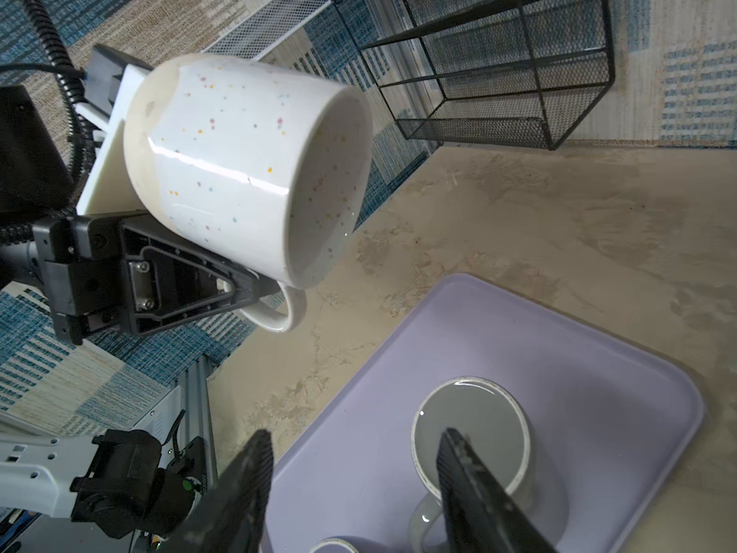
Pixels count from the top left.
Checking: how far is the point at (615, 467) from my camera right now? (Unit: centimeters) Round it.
24 centimeters
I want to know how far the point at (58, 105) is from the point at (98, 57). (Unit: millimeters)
472 millimeters
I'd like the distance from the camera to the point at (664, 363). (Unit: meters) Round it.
0.26 meters
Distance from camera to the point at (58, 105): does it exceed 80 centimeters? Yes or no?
no
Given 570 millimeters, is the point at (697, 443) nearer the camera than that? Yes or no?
yes
